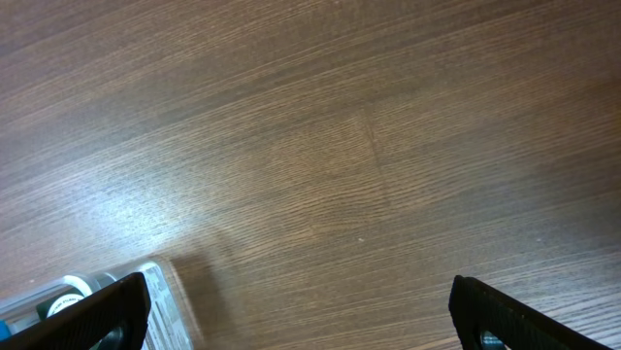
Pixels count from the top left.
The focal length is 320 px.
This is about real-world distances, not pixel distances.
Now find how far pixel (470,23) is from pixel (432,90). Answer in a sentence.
Pixel (470,23) lies at a distance from pixel (432,90) of about 0.07 m.
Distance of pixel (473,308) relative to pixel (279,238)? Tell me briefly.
Between pixel (279,238) and pixel (473,308), the distance is 0.23 m.
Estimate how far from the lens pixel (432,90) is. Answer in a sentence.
Relative to the camera, pixel (432,90) sits at a depth of 0.29 m.
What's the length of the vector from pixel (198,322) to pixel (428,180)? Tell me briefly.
The 3D distance between pixel (198,322) and pixel (428,180) comes to 0.26 m.
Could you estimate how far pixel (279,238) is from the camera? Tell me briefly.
The camera depth at pixel (279,238) is 0.30 m.
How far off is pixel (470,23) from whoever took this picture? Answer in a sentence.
Seen from the camera, pixel (470,23) lies at a depth of 0.29 m.
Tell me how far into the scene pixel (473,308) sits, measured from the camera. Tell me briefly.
The camera depth at pixel (473,308) is 0.08 m.
